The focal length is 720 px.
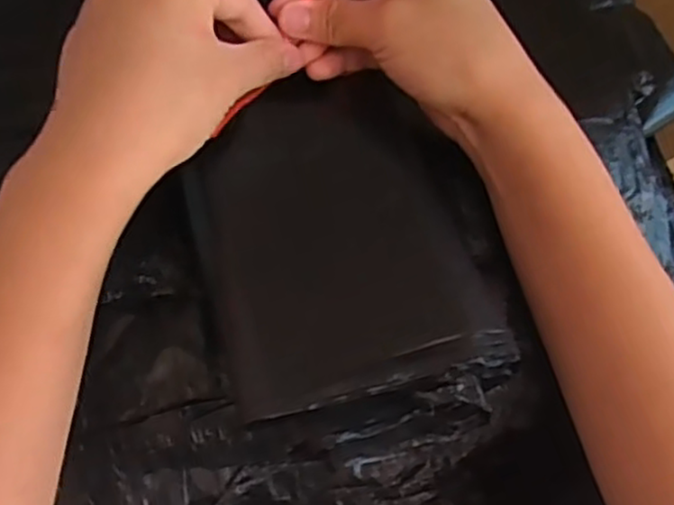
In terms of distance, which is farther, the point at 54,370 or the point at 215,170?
the point at 215,170

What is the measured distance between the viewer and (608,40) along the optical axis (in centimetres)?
36.4

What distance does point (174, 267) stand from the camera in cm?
28.4

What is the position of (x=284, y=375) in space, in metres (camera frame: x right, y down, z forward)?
(-0.017, 0.041, 0.238)

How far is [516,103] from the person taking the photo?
0.871 ft

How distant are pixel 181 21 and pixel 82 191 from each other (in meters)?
0.069

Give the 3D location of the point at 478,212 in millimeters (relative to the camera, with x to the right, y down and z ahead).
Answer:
(61, -17, 306)

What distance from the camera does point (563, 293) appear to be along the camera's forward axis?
11.02 inches

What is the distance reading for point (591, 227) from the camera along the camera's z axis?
0.880 feet

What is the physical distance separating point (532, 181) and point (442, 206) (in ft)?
0.115

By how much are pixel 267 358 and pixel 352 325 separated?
3.1 centimetres

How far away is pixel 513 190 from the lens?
0.925 feet

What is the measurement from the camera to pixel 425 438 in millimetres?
256

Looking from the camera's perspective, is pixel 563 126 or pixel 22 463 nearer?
pixel 22 463

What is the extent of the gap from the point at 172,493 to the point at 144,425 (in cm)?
4.4

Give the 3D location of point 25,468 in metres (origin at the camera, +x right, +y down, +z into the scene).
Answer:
(-0.098, 0.068, 0.227)

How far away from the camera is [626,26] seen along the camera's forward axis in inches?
14.62

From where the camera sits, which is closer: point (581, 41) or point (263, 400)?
point (263, 400)

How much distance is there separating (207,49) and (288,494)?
197 mm

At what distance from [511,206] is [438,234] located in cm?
3.8

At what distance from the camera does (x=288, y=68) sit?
30.1 centimetres

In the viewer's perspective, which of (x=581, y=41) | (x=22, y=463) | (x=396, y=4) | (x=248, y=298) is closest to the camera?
(x=22, y=463)

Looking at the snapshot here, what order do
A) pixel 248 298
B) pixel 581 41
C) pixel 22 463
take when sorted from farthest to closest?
pixel 581 41 > pixel 248 298 > pixel 22 463
